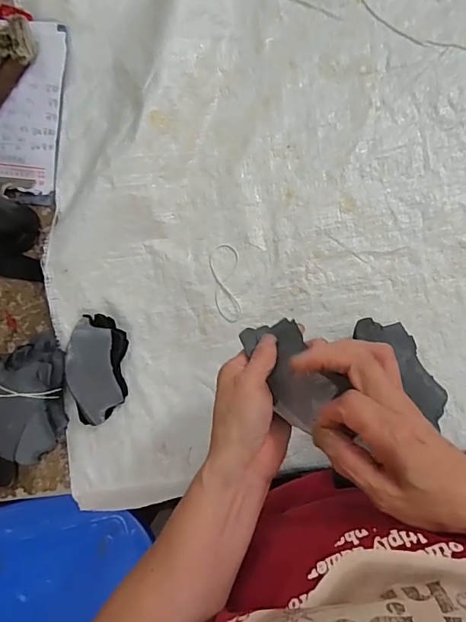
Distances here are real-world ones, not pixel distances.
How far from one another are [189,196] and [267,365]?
0.278m

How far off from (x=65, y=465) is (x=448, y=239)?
53.1cm

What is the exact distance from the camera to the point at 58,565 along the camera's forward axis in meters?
0.805

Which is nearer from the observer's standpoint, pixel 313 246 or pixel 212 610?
pixel 212 610

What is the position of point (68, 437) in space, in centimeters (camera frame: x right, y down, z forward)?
(-20.2, 15.5, 53.0)

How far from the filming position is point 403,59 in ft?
1.655

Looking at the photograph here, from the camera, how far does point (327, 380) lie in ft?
0.998

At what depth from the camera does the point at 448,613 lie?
0.633 ft

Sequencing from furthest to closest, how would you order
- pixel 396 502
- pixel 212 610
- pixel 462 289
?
pixel 462 289, pixel 212 610, pixel 396 502

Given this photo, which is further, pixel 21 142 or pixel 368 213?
pixel 21 142

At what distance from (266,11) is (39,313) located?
468 mm

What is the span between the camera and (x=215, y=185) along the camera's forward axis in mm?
527

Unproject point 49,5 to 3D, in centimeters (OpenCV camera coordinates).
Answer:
(-23.2, -38.5, 54.4)

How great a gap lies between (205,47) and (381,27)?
21.1 centimetres

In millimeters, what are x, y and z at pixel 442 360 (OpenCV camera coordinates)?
(235, 56, 483)

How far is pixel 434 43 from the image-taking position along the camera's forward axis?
50.1 centimetres

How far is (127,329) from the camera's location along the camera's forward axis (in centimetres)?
53.1

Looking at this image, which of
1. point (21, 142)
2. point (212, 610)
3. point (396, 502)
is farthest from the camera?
point (21, 142)

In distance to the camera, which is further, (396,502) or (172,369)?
(172,369)

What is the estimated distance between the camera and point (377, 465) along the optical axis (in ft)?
0.862

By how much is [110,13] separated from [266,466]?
572 millimetres

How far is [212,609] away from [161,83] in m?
0.513

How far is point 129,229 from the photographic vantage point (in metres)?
0.526
